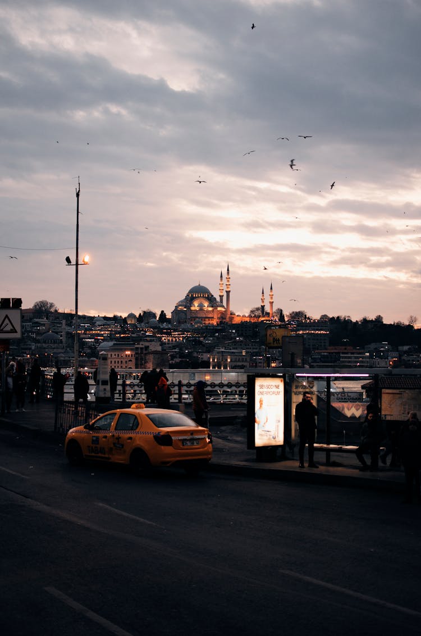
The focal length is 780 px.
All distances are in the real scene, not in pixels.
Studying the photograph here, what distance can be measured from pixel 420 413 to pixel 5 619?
450 inches

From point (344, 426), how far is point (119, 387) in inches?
1098

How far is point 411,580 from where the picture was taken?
8172 mm

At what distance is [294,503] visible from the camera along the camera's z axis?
13.0 meters

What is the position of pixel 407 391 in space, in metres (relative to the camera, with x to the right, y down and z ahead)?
(4.12, 1.55, 16.38)

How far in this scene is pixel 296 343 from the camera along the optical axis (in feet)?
97.5

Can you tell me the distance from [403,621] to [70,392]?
29.5m

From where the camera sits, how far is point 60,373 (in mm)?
31203

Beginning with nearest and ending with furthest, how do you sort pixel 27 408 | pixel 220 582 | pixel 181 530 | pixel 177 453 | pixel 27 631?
pixel 27 631, pixel 220 582, pixel 181 530, pixel 177 453, pixel 27 408

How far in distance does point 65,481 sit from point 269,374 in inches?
221

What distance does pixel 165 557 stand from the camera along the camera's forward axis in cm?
898

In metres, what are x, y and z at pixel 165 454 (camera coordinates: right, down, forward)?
(-0.89, 2.69, 15.46)

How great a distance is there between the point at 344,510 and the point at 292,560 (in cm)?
366

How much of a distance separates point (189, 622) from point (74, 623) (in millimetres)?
969

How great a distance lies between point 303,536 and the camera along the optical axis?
10344 millimetres

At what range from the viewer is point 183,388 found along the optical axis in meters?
41.8

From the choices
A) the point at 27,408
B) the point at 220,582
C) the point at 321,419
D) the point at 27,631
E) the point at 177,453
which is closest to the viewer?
the point at 27,631

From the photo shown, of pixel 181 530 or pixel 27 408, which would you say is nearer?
pixel 181 530

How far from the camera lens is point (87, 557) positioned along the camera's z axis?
8.90 meters

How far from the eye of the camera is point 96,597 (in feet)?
24.0

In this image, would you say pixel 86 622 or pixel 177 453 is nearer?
pixel 86 622

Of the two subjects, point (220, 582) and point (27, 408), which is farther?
point (27, 408)

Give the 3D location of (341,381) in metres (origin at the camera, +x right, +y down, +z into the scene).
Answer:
(3.01, 1.46, 17.94)
